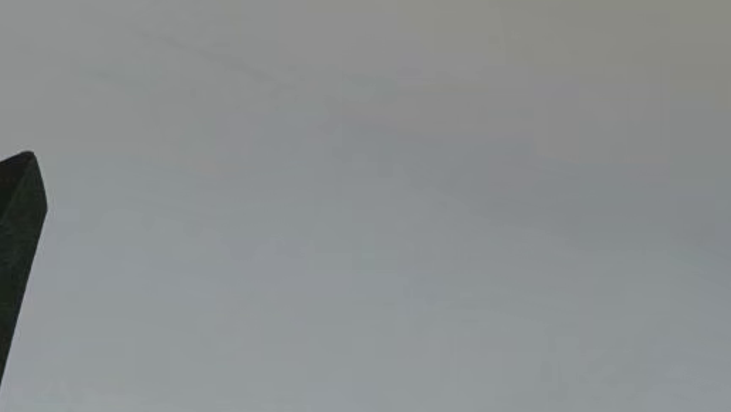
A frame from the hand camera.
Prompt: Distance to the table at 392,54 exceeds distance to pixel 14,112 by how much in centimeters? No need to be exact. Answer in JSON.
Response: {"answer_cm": 5}

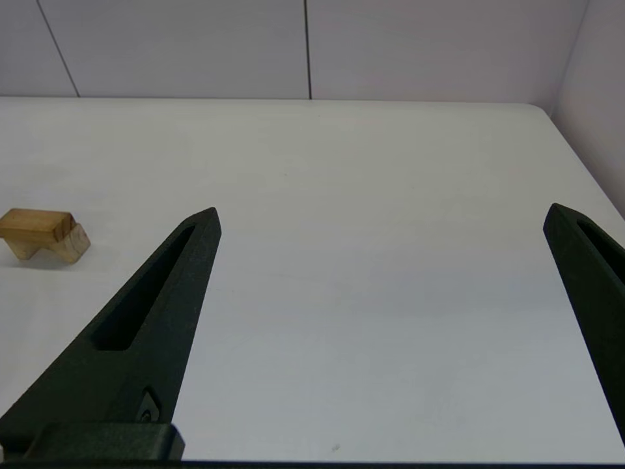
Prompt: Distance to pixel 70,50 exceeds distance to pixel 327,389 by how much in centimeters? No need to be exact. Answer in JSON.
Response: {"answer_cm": 36}

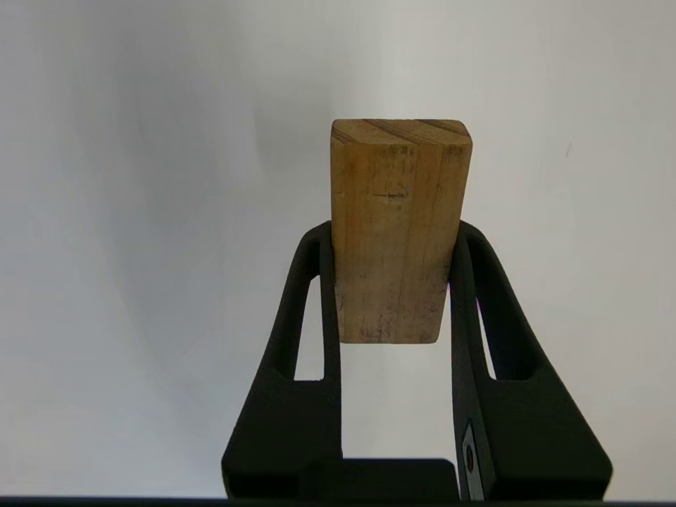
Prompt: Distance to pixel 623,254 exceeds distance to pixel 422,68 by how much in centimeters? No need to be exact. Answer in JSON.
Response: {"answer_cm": 8}

